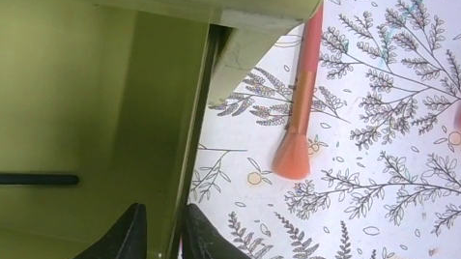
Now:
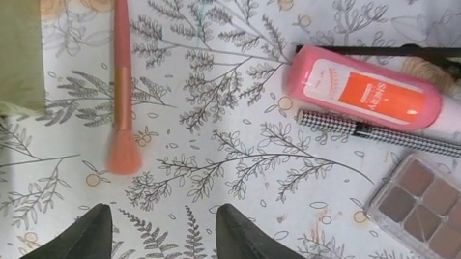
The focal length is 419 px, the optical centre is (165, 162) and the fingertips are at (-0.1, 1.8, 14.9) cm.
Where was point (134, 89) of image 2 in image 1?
[313, 97]
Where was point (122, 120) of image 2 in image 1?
[299, 124]
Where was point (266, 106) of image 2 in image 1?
[436, 138]
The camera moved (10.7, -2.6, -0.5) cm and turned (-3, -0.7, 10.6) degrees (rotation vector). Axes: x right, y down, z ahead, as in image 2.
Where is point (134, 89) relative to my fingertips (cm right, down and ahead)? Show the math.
Match in image 1: (313, 97)
Lens distortion: small
Corrected for the turn = (313, 97) rotated by (3, 0.7, -10.6) degrees = (304, 47)
Parallax in x = 304 − 134 = 170 px
Pixels from centre = 304 − 165 = 139 px
Depth = (focal length × move right − pixels from centre × move ahead) / parallax = (419 × 10.7 − 139 × (-0.5)) / 170 = (4483.3 − (-69.5)) / 170 = 4552.8 / 170 = 26.8 cm
Right of the camera = (x − centre x) × depth / focal length = (134 − 165) × 26.8 / 419 = -2.0 cm
Down from the camera = (y − centre y) × depth / focal length = (89 − 162) × 26.8 / 419 = -4.7 cm
From the fingertips = (right, down, depth) − fingertips = (-2.0, -4.7, 26.8) − (-0.1, 1.8, 14.9) = (-1.9, -6.5, 11.9) cm
Would the fingertips close on that exact spot? no
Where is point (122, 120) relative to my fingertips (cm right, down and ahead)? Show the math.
Match in image 1: (299, 124)
Lens distortion: small
Corrected for the turn = (299, 124) rotated by (3, 0.7, -10.6) degrees = (294, 77)
Parallax in x = 294 − 122 = 172 px
Pixels from centre = 294 − 165 = 129 px
Depth = (focal length × move right − pixels from centre × move ahead) / parallax = (419 × 10.7 − 129 × (-0.5)) / 172 = (4483.3 − (-64.5)) / 172 = 4547.8 / 172 = 26.4 cm
Right of the camera = (x − centre x) × depth / focal length = (122 − 165) × 26.4 / 419 = -2.7 cm
Down from the camera = (y − centre y) × depth / focal length = (120 − 162) × 26.4 / 419 = -2.6 cm
From the fingertips = (right, down, depth) − fingertips = (-2.7, -2.6, 26.4) − (-0.1, 1.8, 14.9) = (-2.6, -4.4, 11.5) cm
Would the fingertips close on that exact spot? no
